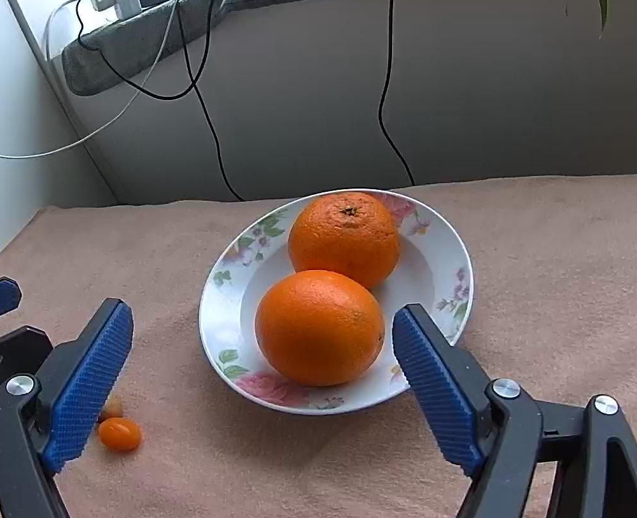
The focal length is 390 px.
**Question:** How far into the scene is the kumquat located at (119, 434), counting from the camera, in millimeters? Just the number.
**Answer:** 217

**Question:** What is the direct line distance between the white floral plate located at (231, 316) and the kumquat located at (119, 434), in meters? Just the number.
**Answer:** 0.114

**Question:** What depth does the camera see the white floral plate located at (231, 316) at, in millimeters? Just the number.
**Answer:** 266

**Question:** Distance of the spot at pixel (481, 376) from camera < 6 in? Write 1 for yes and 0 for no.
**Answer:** 1

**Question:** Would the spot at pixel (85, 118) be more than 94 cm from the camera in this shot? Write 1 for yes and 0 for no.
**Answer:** 0

